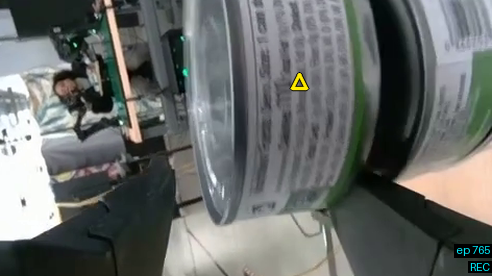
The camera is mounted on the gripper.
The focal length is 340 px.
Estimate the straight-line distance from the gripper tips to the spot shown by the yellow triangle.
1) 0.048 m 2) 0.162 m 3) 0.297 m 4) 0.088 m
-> 1)
